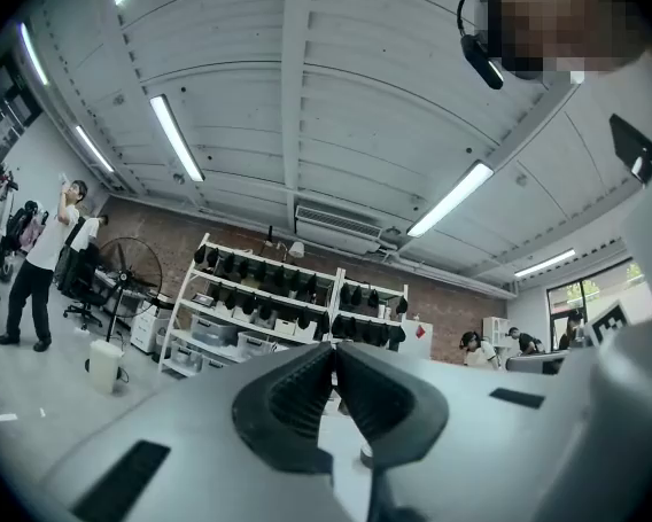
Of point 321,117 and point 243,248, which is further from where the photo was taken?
point 243,248

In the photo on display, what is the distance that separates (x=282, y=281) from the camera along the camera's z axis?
2314 mm

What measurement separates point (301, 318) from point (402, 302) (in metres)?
1.447

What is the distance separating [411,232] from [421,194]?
1.756ft

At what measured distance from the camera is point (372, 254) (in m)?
3.290

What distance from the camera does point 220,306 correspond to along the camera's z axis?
217.1 cm

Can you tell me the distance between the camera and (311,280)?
2313mm

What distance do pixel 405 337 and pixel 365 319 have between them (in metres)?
0.638

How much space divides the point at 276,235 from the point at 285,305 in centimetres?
141.5

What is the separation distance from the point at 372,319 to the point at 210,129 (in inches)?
133.66

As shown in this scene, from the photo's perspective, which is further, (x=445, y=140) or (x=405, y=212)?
(x=405, y=212)

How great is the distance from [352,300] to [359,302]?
0.101m

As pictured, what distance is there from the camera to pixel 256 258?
2396mm

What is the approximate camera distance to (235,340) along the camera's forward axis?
7.748 feet

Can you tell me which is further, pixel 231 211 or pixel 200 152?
pixel 231 211

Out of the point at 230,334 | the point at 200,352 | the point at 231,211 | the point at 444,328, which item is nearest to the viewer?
the point at 200,352

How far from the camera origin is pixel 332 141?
5.629 feet

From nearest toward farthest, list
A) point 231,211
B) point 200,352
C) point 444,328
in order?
point 200,352
point 444,328
point 231,211

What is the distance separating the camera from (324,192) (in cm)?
251.2

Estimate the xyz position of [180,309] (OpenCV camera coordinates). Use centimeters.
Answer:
(-262.6, 88.3, 258.8)

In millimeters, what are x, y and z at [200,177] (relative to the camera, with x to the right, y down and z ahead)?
(-1779, -1174, 2014)

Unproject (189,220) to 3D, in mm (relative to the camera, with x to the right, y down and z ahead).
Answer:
(-3036, -882, 3280)

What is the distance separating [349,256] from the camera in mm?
3396
